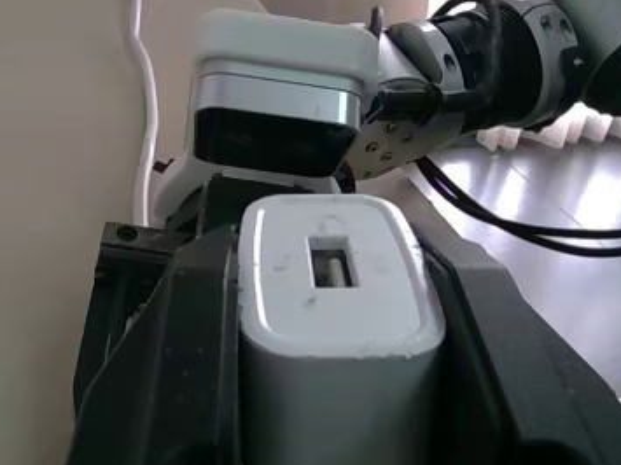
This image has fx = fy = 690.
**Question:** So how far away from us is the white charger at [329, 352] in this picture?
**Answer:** 72 mm

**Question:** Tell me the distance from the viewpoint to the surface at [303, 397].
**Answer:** 73 mm

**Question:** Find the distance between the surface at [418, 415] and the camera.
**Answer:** 76 mm

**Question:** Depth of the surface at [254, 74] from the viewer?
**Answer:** 166 mm

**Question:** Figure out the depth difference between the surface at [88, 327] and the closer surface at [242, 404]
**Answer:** 112 mm

